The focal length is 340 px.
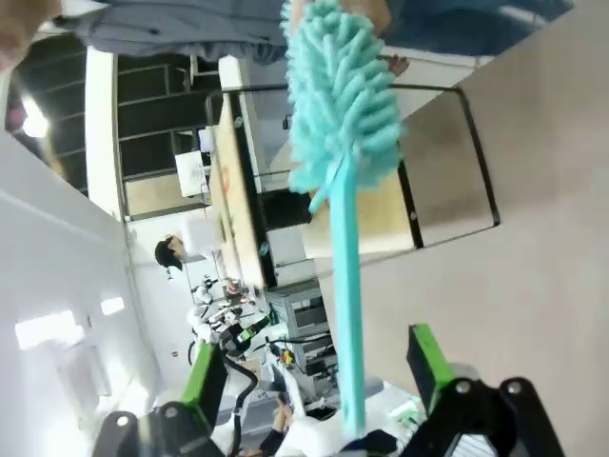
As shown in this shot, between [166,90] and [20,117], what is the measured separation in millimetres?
2904

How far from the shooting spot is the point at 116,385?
3.282 m

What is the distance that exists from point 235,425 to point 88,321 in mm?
2950

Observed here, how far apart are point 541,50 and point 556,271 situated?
0.276 m

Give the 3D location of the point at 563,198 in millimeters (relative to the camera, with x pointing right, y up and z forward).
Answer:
(310, 44, 327)

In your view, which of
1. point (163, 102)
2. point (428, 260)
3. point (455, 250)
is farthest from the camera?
point (163, 102)

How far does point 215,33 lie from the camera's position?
498 mm

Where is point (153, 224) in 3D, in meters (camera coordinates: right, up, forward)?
(-2.755, 0.207, 5.837)

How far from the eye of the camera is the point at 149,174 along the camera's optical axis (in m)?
5.892

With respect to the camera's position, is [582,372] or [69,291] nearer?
[582,372]

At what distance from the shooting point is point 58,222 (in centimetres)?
276.2

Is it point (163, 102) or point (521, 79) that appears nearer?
point (521, 79)

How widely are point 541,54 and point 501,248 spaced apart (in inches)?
10.81

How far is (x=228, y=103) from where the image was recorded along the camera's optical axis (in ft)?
1.098

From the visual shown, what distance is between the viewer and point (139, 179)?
5.825m

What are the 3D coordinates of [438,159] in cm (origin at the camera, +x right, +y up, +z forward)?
(22.3, 12.7, 53.5)

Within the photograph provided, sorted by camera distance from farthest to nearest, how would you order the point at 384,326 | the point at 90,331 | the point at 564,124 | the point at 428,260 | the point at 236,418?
the point at 90,331 → the point at 236,418 → the point at 384,326 → the point at 428,260 → the point at 564,124

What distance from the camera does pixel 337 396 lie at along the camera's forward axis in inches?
99.30

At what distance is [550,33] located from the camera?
0.277m

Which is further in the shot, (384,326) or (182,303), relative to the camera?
(182,303)

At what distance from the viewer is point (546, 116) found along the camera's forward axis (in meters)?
0.324

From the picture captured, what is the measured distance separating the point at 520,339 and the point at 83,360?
3.403 metres

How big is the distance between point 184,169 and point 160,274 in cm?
210.0
